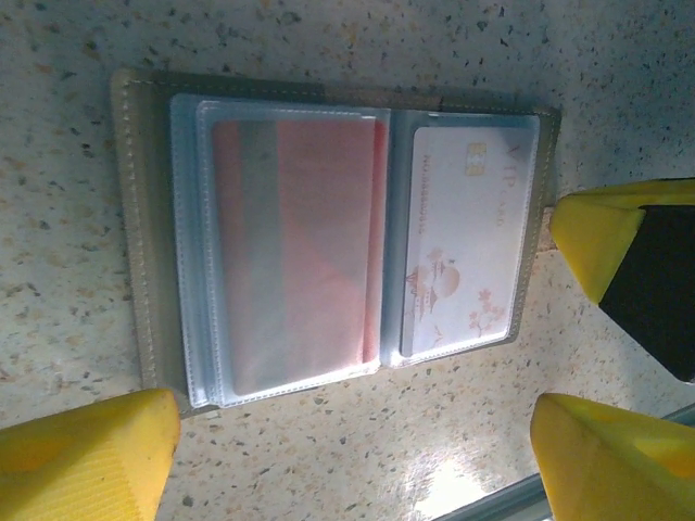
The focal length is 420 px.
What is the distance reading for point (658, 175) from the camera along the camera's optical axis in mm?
216

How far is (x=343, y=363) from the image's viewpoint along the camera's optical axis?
0.496 feet

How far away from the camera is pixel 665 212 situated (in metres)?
0.121

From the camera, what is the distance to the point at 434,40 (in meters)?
0.143

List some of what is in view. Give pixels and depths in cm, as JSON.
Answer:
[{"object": "whitish card", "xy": [467, 250], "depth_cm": 16.1}, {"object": "reddish card", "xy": [294, 250], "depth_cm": 13.0}]

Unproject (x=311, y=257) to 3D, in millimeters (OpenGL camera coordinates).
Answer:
(-11, 1, -133)

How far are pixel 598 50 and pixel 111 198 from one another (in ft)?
0.636

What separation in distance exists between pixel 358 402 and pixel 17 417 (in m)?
0.114

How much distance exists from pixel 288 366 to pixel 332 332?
19 millimetres

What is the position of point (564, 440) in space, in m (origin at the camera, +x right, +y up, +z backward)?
(0.042, -0.035, -0.081)

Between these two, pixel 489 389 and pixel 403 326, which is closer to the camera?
pixel 403 326

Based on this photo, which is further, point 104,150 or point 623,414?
point 104,150

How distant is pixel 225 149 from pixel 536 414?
100 mm

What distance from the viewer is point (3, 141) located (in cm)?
10.3

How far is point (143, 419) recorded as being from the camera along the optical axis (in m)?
0.080

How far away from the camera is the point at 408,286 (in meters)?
0.154

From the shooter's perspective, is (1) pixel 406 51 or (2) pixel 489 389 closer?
(1) pixel 406 51

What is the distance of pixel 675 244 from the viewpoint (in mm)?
121
